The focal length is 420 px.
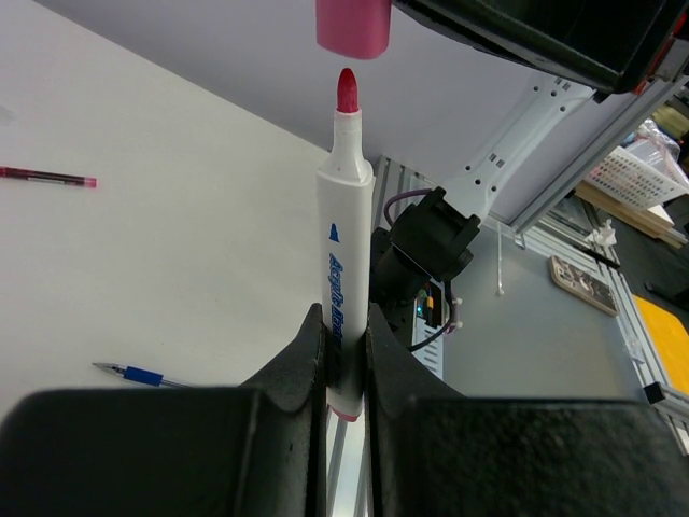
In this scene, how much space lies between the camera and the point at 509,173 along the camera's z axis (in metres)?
0.435

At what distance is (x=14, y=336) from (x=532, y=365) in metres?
0.582

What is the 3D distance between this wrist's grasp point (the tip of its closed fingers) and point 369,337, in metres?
0.041

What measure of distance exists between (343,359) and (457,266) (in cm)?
34.4

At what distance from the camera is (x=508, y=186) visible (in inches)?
29.89

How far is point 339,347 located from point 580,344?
672 mm

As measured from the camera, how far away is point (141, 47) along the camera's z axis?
686mm

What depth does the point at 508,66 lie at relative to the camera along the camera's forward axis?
24.86 inches

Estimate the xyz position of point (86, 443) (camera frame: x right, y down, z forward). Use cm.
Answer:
(-2.0, 1.4, 3.2)

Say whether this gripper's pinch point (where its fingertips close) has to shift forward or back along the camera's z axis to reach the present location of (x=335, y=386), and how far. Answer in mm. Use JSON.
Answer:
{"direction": "back", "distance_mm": 25}

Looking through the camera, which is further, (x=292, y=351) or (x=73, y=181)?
(x=73, y=181)

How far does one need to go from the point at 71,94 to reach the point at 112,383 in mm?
390

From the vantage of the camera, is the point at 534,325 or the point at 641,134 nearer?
the point at 534,325

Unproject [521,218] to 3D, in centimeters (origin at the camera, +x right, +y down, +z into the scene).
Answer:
(32.2, -8.0, 79.4)

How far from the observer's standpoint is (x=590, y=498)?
29mm

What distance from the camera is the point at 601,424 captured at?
0.105 feet

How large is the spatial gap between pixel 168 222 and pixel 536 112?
0.406 m

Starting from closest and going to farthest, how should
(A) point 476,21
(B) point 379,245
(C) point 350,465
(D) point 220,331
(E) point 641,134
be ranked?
1. (A) point 476,21
2. (C) point 350,465
3. (D) point 220,331
4. (B) point 379,245
5. (E) point 641,134

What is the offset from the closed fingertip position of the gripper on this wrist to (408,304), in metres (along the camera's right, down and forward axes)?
(0.074, 0.036, 0.377)

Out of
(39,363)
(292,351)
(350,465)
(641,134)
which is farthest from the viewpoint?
(641,134)

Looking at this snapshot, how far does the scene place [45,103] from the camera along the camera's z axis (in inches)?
19.37

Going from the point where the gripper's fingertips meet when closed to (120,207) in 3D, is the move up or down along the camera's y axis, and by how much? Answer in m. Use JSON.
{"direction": "up", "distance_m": 0.075}

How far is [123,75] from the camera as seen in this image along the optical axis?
23.16 inches

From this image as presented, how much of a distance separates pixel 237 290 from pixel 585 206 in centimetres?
96.0

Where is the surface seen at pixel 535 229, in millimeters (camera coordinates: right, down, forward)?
(376, -62, 856)

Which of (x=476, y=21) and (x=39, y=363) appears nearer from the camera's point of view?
(x=476, y=21)

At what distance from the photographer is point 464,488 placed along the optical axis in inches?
1.18
